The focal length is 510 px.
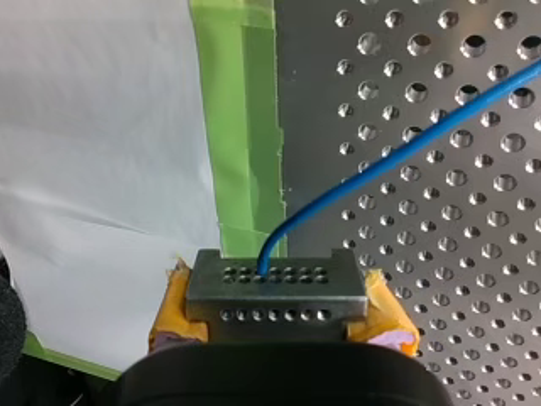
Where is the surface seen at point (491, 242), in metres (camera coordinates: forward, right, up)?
(0.250, 0.108, -0.019)

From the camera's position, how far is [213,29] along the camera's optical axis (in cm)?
23.6

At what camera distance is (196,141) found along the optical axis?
281 mm

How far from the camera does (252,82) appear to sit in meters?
0.244

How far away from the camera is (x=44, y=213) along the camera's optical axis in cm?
40.1

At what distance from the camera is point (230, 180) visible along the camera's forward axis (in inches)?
11.28

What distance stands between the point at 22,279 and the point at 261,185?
316 mm

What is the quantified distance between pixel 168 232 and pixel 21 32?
0.146 m

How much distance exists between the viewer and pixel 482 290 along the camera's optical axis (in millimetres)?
269

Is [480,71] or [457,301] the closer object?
[480,71]

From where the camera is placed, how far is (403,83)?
218 millimetres

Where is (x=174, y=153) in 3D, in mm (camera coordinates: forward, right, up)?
(294, -55, 29)

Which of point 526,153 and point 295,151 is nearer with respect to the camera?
point 526,153

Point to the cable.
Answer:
(447, 124)

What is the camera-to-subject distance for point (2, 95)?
333mm

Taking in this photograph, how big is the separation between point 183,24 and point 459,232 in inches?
6.56

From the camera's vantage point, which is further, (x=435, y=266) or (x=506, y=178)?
(x=435, y=266)

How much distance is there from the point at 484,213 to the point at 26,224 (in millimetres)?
356
